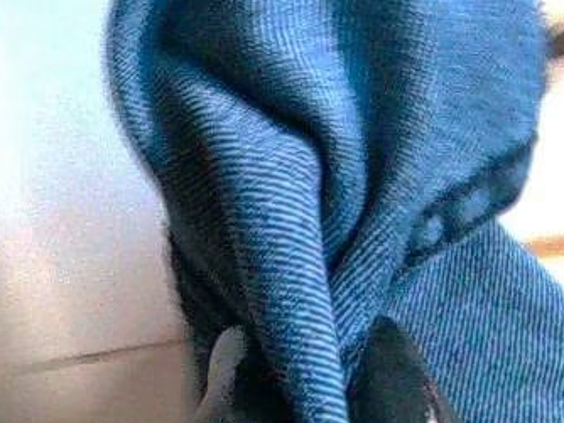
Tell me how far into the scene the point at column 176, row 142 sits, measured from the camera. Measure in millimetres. 80 millimetres.
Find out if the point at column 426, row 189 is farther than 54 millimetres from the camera Yes.
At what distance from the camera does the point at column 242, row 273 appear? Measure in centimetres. 7 centimetres.
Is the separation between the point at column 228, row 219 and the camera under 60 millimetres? No.
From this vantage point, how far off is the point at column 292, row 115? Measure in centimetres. 8 centimetres.
